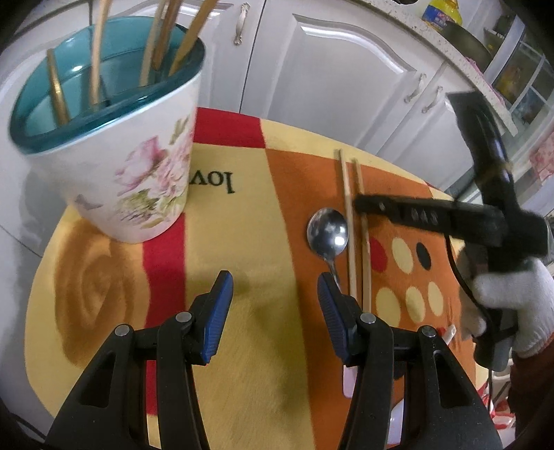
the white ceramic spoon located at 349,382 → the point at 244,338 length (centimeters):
9.0
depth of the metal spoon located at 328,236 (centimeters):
16.5
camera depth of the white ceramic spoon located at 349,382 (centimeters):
12.7
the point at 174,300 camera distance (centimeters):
13.0
